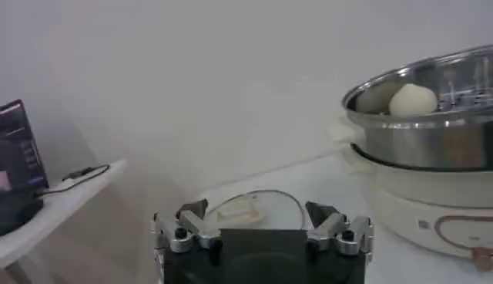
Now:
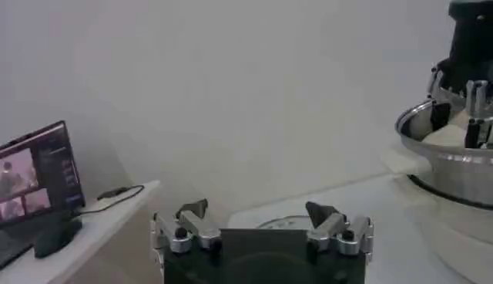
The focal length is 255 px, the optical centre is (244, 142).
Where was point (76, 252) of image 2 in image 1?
[36, 228]
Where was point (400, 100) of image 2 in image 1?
[356, 80]
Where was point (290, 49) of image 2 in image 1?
[253, 28]
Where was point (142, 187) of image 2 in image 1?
[107, 166]
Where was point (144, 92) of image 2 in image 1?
[107, 71]
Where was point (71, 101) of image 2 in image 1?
[28, 80]
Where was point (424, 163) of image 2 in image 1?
[360, 132]
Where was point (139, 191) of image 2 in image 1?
[105, 170]
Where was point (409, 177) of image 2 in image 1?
[352, 147]
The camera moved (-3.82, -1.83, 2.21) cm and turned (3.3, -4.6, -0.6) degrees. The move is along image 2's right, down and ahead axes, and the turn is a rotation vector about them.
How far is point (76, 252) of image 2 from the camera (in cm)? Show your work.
Match in image 1: (36, 228)
Lens distortion: small
Corrected for the turn = (36, 228) rotated by (-3.3, 4.6, 0.6) degrees = (63, 237)
Disparity in y = 237 - 252 = -15 px
Pixels from centre = 237 - 142 = 95 px
Depth = (focal length * move down - pixels from centre * move ahead) / disparity = (255 * (-1.83) - 95 * 2.21) / (-15) = (-466.65 - 209.95) / (-15) = -676.6 / (-15) = 45.1 cm
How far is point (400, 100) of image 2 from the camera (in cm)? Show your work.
Match in image 1: (356, 80)
Lens distortion: small
Corrected for the turn = (356, 80) rotated by (-3.3, 4.6, 0.6) degrees = (380, 95)
Disparity in x = 380 - 400 = -20 px
Pixels from centre = 380 - 244 = 136 px
Depth = (focal length * move right - pixels from centre * move ahead) / disparity = (255 * (-3.82) - 136 * 2.21) / (-20) = (-974.1 - 300.56) / (-20) = -1274.66 / (-20) = 63.7 cm
